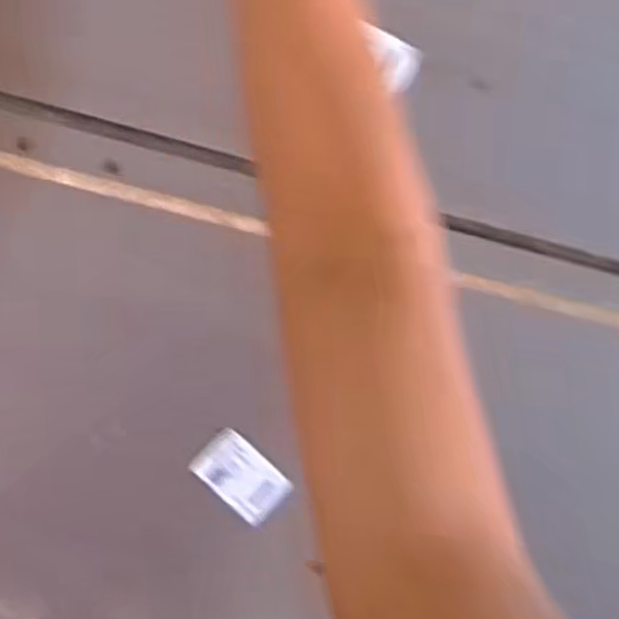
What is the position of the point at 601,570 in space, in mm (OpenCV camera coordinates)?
(403, 361, 1266)

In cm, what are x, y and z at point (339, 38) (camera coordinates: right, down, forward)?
(1.4, -13.0, 38.4)

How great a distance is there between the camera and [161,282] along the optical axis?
2.165ft

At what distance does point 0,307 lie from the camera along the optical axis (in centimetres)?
62.8

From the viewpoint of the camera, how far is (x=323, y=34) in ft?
1.259

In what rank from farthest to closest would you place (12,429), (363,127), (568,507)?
(568,507), (12,429), (363,127)

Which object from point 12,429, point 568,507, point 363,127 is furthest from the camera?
point 568,507

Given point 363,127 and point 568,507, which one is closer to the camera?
point 363,127

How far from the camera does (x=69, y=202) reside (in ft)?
2.077

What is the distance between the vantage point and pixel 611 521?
4.052ft

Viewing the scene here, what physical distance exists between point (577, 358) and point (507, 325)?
0.393 ft

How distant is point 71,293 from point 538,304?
36.3 centimetres

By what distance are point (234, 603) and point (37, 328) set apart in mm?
268

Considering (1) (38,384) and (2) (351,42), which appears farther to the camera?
(1) (38,384)

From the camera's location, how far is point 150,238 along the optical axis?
2.141 ft

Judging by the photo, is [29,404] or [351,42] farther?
[29,404]

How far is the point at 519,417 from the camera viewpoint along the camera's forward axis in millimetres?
1304

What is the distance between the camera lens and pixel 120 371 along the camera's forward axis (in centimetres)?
66.0

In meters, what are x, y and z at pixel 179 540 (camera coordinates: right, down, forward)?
(-0.105, 0.180, 0.664)

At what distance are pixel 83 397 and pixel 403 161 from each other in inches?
14.77

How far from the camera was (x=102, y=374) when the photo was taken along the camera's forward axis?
2.158 feet

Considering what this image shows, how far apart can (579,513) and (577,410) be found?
0.151 meters
